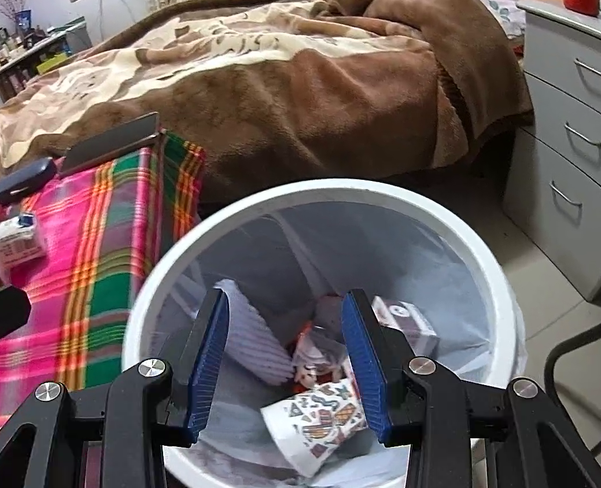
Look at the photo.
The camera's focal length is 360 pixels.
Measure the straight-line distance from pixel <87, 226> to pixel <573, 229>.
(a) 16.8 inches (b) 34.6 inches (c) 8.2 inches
b
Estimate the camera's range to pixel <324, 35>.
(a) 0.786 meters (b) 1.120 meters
a
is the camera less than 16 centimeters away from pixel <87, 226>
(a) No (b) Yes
a
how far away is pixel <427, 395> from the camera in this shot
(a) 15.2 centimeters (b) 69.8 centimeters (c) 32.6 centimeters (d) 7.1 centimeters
d
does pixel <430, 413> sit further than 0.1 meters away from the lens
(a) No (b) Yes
a
